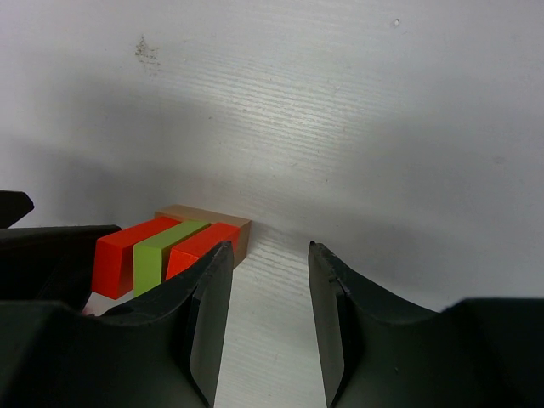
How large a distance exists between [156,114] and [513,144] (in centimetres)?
19.3

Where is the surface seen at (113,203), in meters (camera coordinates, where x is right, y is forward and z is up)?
(-0.102, 0.219, -0.001)

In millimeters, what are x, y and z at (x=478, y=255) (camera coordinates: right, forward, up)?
(109, 172, -27)

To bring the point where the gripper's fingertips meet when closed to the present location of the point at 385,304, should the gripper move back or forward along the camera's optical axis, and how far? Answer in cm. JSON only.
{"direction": "back", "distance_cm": 7.2}

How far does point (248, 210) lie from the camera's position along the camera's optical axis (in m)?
0.20

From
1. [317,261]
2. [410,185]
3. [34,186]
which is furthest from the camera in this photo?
[34,186]

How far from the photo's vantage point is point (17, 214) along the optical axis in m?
0.20

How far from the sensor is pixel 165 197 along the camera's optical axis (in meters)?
0.21

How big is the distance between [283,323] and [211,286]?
0.392 feet

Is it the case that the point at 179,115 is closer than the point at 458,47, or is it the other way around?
the point at 458,47

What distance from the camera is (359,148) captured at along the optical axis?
0.584 ft

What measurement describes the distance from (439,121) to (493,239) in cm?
6.6

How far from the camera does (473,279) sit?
0.573ft

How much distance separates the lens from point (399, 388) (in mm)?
48

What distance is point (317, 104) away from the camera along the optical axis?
17.9 centimetres

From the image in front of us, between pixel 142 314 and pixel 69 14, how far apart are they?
21.8cm

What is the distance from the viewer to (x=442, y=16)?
15.9 centimetres

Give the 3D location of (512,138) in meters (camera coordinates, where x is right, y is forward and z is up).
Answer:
(0.118, 0.161, 0.031)

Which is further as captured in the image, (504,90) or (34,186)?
(34,186)

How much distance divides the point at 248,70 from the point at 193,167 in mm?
64

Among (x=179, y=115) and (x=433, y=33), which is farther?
(x=179, y=115)

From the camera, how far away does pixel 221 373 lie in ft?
0.72

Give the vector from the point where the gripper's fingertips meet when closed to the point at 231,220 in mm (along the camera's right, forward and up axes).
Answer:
(-21, 42, 11)

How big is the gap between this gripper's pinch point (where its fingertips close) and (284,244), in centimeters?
4.8

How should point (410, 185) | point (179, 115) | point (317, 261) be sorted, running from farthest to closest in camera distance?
point (179, 115) > point (410, 185) > point (317, 261)

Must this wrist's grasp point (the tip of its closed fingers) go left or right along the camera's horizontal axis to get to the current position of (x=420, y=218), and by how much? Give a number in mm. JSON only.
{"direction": "right", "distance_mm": 80}

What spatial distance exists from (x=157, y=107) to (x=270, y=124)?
0.07 meters
